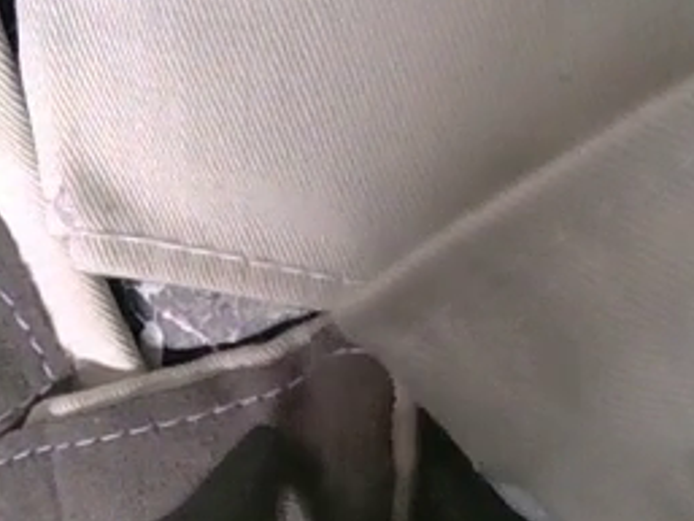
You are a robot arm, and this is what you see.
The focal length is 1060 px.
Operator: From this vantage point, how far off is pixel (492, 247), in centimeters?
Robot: 12.0 centimeters.
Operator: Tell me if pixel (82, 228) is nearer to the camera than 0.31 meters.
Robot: Yep.
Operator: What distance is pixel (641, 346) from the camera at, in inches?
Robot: 4.7 inches.
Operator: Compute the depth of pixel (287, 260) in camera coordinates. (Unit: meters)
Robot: 0.133 meters.
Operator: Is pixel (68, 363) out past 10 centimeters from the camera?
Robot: Yep.
